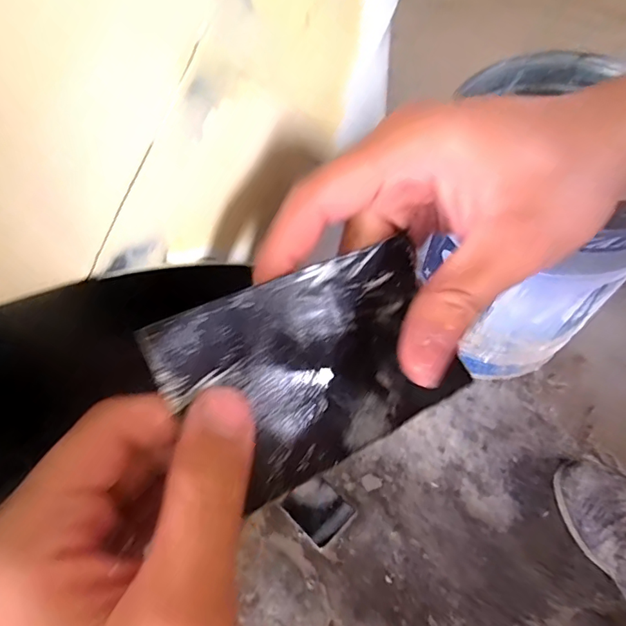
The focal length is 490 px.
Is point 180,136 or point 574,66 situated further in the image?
point 574,66

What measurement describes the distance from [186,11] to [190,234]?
0.07 m

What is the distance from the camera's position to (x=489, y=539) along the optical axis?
25.68 inches

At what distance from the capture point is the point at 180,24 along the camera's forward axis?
141mm

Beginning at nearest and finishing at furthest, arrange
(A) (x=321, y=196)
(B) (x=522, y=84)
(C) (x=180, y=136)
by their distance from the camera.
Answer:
(C) (x=180, y=136)
(A) (x=321, y=196)
(B) (x=522, y=84)

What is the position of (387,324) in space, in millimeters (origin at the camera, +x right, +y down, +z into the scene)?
(30, 5, 200)

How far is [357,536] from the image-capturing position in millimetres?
652

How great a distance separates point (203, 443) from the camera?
14.0 centimetres

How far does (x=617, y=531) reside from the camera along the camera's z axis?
1.993ft

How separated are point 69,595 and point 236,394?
6.9 centimetres

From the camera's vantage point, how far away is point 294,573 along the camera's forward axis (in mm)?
627

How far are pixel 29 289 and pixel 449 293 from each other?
133 millimetres

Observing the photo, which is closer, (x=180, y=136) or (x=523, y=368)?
(x=180, y=136)

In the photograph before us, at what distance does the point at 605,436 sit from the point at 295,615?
495 mm

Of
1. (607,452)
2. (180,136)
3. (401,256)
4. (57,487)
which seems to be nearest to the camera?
(57,487)

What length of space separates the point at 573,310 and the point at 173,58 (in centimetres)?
58.3

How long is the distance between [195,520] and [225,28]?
14.7 cm

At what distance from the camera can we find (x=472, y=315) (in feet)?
0.58

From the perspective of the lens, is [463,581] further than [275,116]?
Yes

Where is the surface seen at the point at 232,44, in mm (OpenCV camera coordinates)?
(-26, -86, 161)

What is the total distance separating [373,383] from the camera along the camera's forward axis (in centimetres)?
18.9

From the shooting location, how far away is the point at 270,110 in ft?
0.62

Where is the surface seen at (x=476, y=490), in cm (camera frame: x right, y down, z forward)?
(22.5, 24.5, 68.4)
